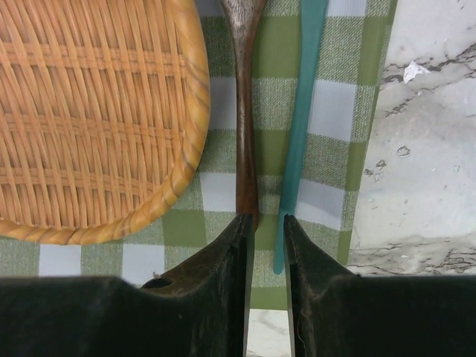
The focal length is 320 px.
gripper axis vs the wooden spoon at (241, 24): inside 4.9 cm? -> Nope
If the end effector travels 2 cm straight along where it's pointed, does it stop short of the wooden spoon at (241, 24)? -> Yep
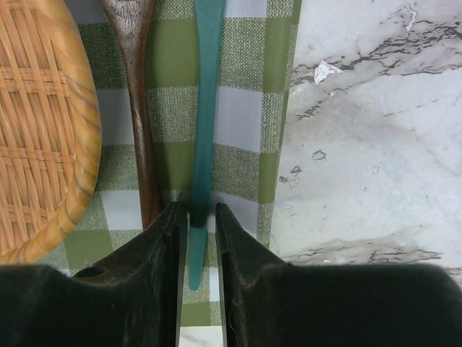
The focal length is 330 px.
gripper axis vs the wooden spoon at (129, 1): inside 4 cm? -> Nope
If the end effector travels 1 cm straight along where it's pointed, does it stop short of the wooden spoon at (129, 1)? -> Yep
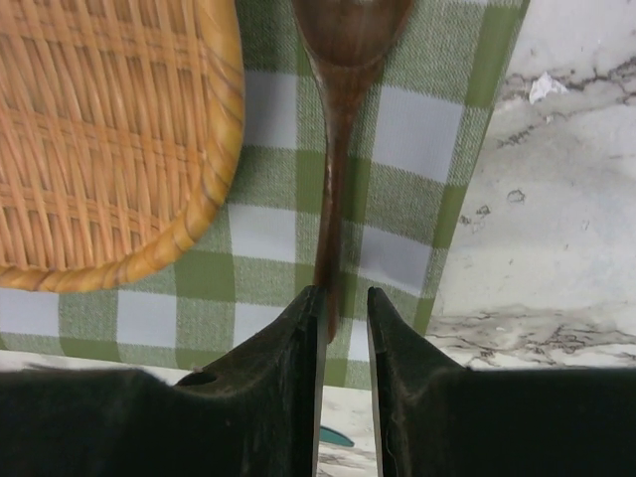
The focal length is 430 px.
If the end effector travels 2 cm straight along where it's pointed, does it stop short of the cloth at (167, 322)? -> Nope
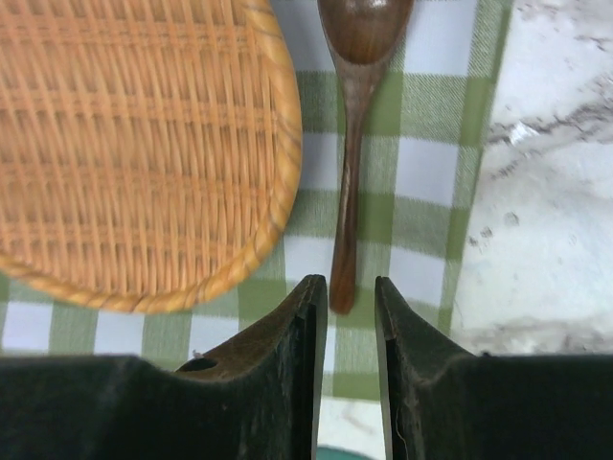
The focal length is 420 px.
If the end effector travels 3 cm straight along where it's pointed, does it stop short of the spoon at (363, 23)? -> Yep
